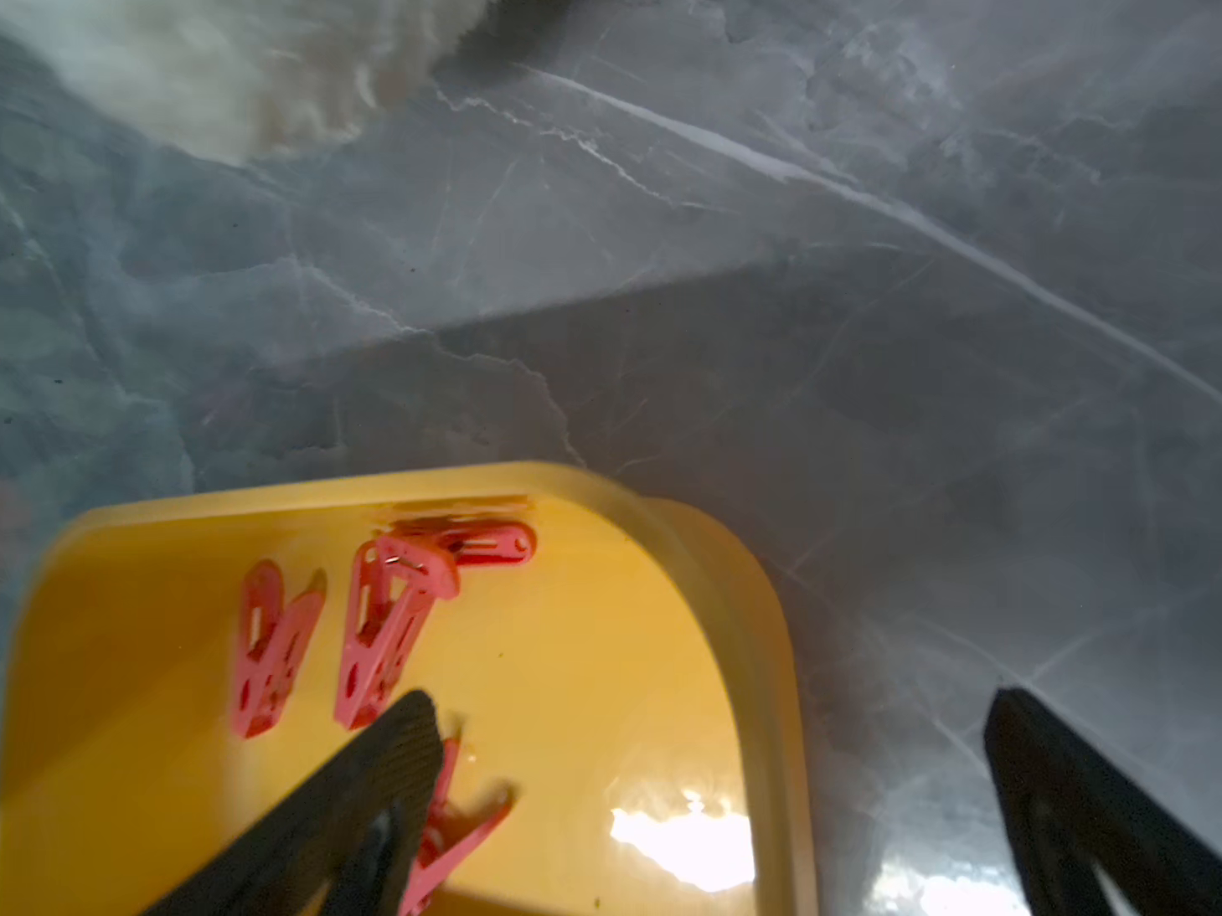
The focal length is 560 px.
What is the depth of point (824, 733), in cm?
14.7
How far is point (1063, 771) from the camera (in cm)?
7.3
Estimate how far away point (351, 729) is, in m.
0.190
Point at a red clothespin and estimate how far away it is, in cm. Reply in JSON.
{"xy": [275, 638], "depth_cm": 20.7}
